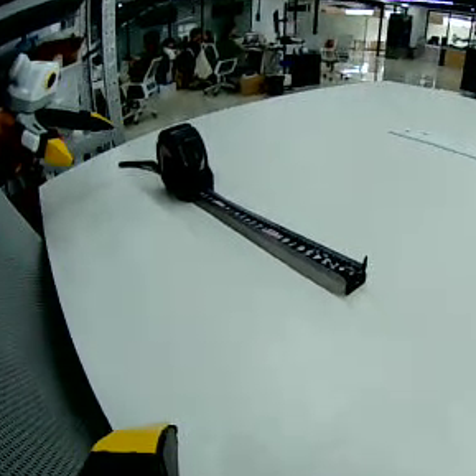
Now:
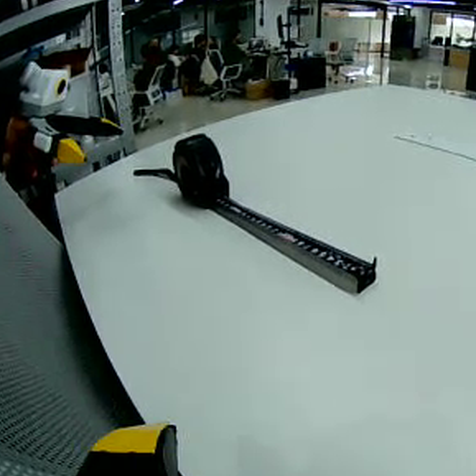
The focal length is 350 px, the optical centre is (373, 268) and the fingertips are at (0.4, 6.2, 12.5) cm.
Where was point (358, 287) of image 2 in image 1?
[347, 288]
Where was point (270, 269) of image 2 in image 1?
[256, 268]
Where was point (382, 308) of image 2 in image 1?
[373, 309]
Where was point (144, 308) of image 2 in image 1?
[119, 309]
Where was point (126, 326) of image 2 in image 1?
[101, 327]
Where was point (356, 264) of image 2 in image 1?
[345, 263]
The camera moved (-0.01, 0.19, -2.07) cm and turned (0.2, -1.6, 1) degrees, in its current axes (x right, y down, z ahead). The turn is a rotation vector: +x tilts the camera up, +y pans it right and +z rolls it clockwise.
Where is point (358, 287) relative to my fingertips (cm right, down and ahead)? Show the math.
Same point in image 1: (347, 288)
Lens distortion: small
Without the rotation = (347, 288) rotated by (-0.2, 1.6, -1) degrees = (357, 290)
Disparity in y = 290 - 287 = 3 px, too small to triangulate
Estimated depth ≈ 29.3 cm
Right of the camera = (x - centre x) × depth / focal length = (358 - 373) × 29.3 / 350 = -1.3 cm
Down from the camera = (y - centre y) × depth / focal length = (287 - 268) × 29.3 / 350 = 1.6 cm
Offset = (right, down, depth) - fingertips = (-1.3, 1.6, 29.3) - (0.4, 6.2, 12.5) = (-1.7, -4.6, 16.8) cm
Between the fingers? no
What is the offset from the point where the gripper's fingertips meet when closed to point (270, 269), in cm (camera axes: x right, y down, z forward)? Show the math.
Same point in image 1: (256, 268)
Lens distortion: small
Without the rotation = (256, 268) rotated by (-0.2, 1.6, -1) degrees = (267, 271)
Disparity in x = 267 - 270 = -3 px, too small to triangulate
Estimated depth ≈ 31.8 cm
Right of the camera ≈ -9.6 cm
Down from the camera ≈ 0.1 cm
Offset = (right, down, depth) - fingertips = (-9.6, 0.1, 31.8) - (0.4, 6.2, 12.5) = (-10.0, -6.1, 19.3) cm
Between the fingers? no
